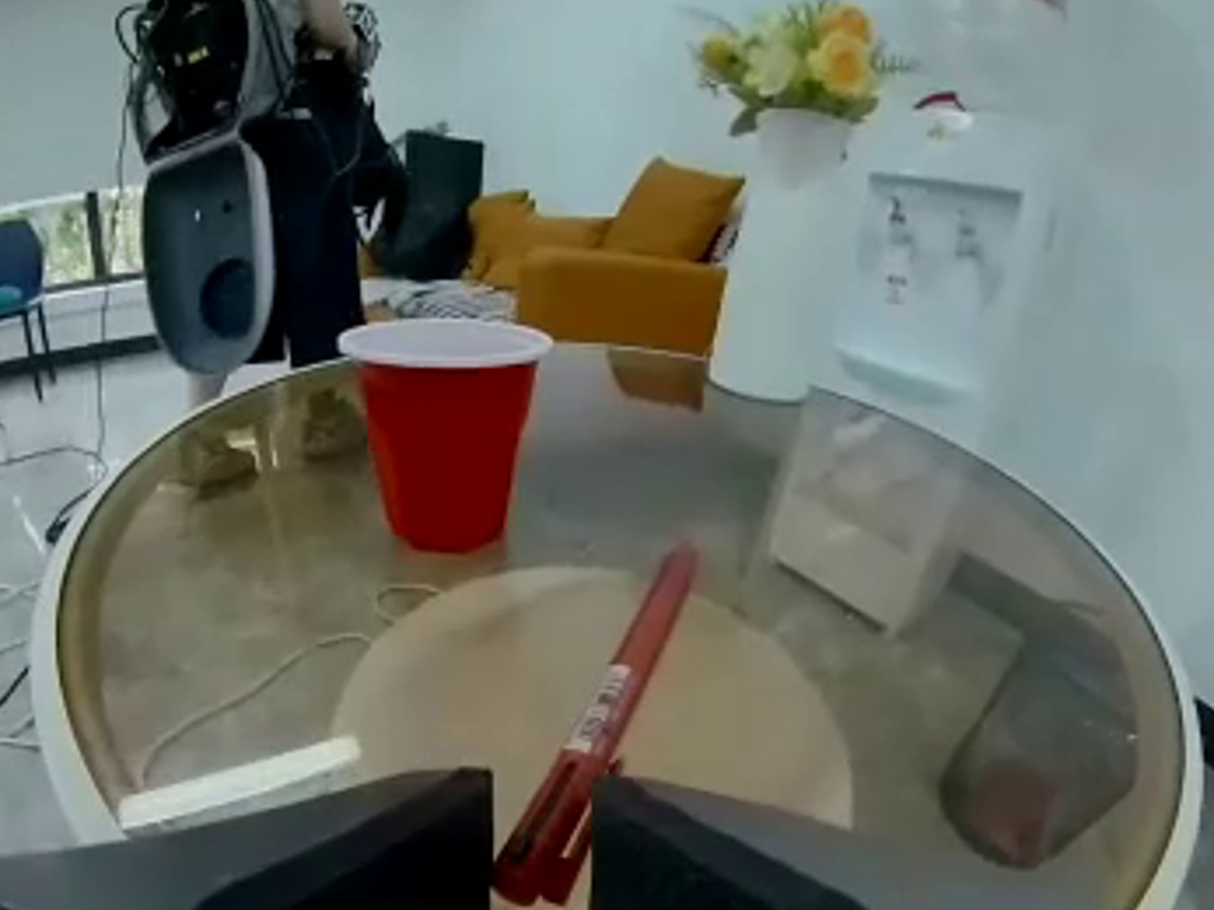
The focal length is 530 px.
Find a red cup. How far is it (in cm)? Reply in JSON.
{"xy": [446, 439], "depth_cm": 18.0}
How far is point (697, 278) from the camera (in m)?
1.08
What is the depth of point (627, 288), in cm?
101.7
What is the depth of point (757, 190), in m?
0.39
